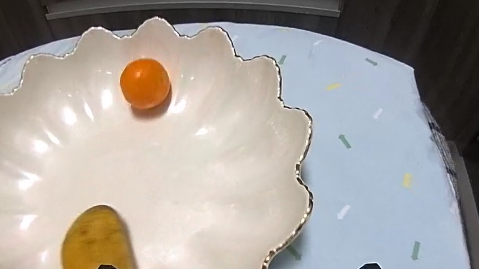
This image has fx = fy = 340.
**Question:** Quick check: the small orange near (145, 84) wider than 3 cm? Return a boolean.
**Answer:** true

